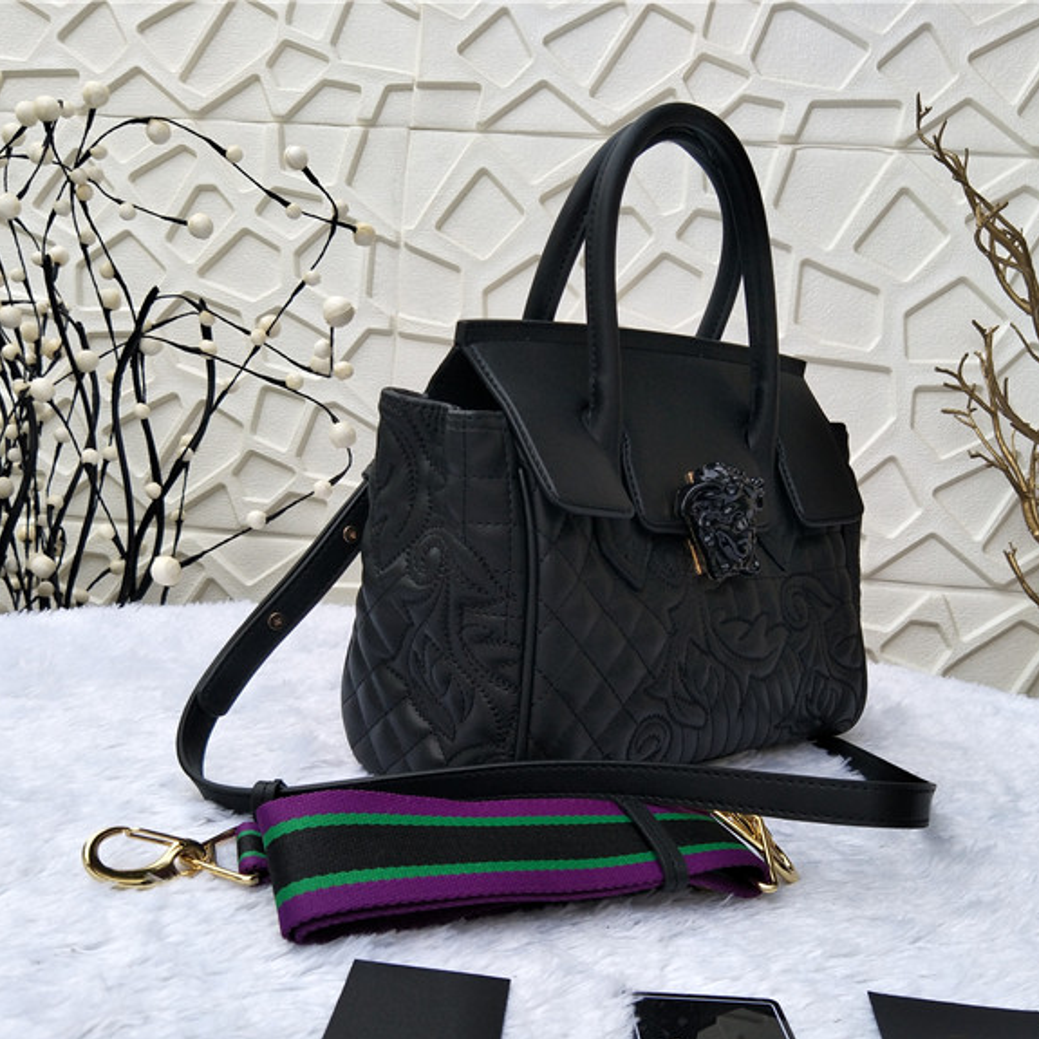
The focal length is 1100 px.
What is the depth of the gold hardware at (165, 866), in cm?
45.9
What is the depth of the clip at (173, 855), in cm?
45.9
